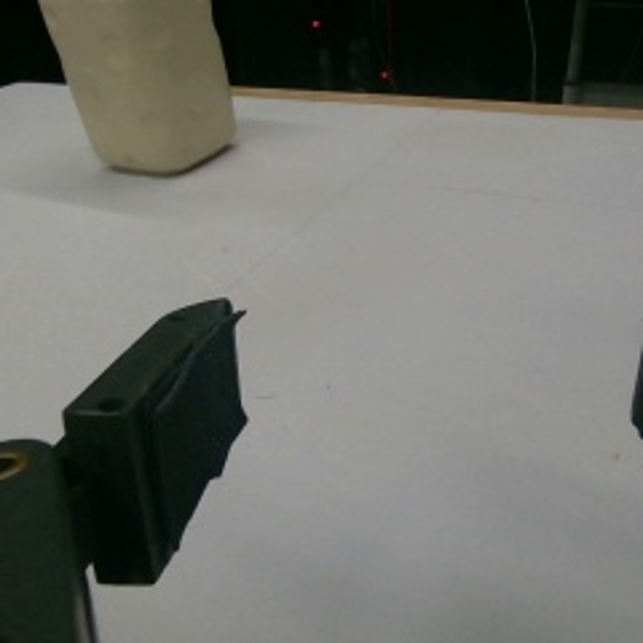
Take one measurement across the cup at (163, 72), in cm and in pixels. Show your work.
Real size ~ 9.7 cm
Endpoints: (72, 96), (223, 58)
Size in pixels = sqrt((223 - 72)**2 + (96 - 58)**2) = 156 px
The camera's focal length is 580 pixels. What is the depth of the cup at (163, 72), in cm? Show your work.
Depth = focal length * real size / size in pixels = 580 * 9.7 / 156 = 36.1 cm
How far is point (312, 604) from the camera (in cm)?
14.4
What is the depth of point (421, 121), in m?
0.443
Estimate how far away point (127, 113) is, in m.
0.356
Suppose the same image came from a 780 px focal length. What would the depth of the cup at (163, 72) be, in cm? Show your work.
Depth = focal length * real size / size in pixels = 780 * 9.7 / 156 = 48.5 cm
